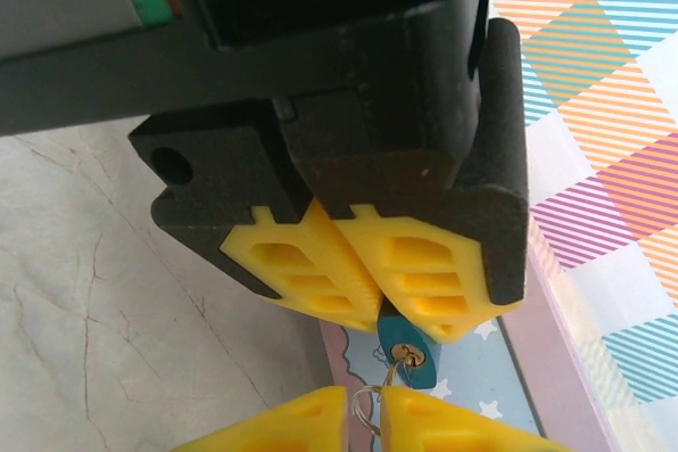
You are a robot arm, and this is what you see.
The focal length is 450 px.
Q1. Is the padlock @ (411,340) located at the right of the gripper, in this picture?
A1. yep

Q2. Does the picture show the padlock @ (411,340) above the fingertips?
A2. yep

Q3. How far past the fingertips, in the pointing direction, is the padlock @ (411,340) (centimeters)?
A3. about 1.5 cm

